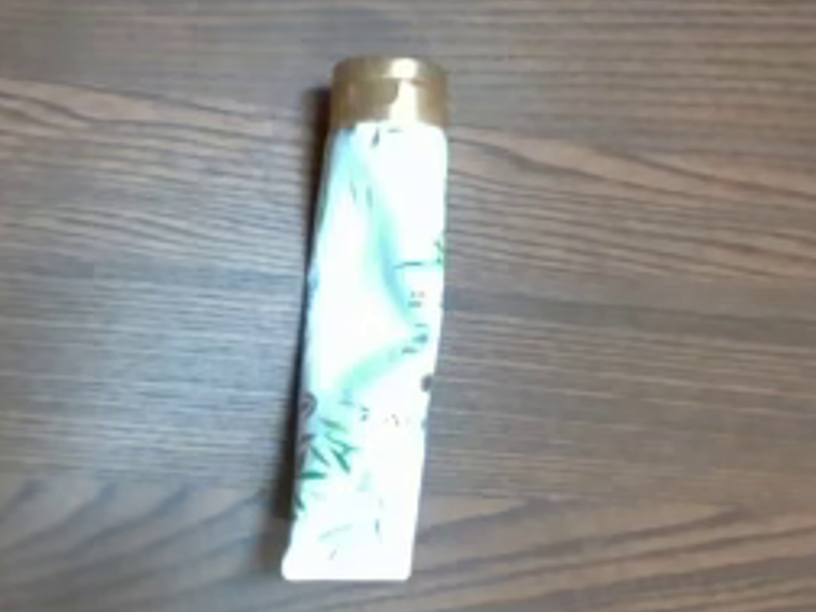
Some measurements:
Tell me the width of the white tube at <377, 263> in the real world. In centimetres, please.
5.6 centimetres.

